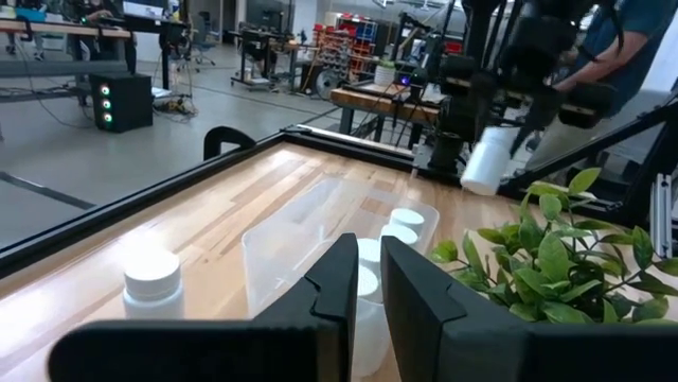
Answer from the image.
(1) camera distance: the point at x=71, y=226 less than the point at x=227, y=177? Format: JSON
Solution: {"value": true}
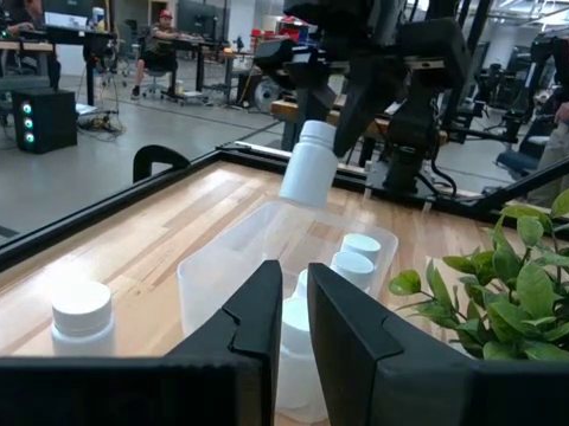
(2) camera distance: the point at x=34, y=84 less than the point at x=56, y=187? Format: JSON
Solution: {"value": false}
